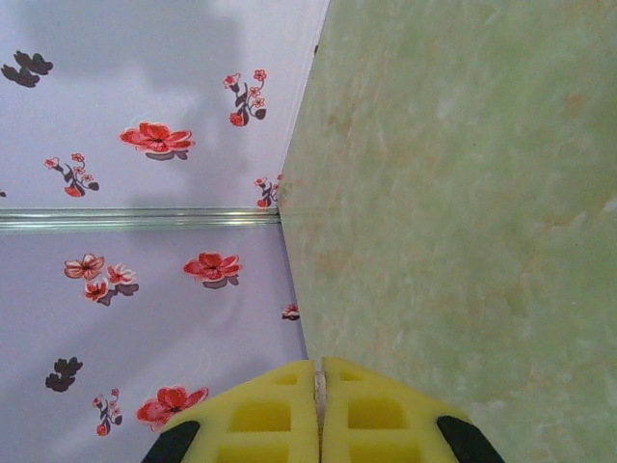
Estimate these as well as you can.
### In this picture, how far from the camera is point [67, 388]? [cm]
60.5 cm.

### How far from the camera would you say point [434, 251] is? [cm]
31.2 cm.

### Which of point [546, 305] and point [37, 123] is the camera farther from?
Point [37, 123].

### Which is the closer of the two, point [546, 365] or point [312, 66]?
Point [546, 365].

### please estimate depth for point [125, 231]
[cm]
78.3 cm.

